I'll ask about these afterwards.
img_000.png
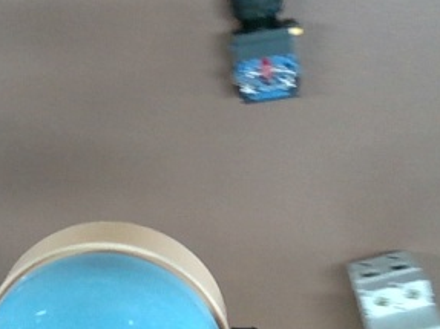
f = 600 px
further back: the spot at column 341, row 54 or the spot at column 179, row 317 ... The spot at column 341, row 54
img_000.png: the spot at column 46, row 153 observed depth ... 38 centimetres
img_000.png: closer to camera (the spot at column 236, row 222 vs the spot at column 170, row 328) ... The spot at column 170, row 328
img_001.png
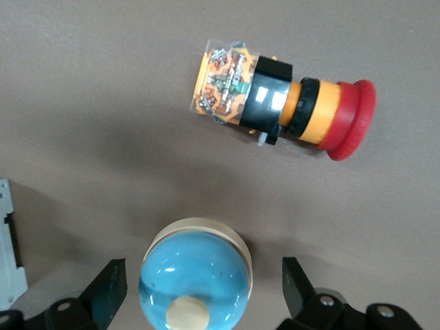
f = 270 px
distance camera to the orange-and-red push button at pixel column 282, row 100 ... 11 centimetres
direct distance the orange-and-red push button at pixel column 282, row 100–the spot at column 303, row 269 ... 10 centimetres
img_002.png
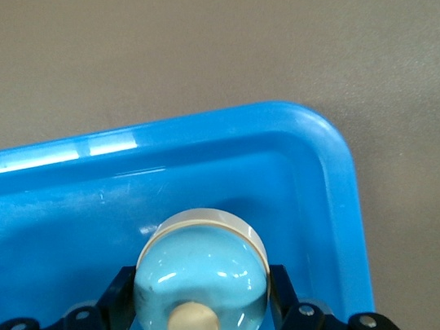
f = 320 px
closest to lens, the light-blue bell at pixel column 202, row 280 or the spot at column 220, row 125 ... The light-blue bell at pixel column 202, row 280
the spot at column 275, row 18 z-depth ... 17 centimetres
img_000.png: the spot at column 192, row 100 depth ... 37 centimetres
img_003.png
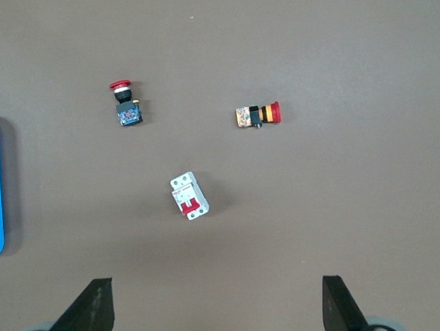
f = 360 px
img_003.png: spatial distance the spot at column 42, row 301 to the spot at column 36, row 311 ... 2 centimetres
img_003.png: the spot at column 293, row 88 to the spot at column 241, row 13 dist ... 16 centimetres
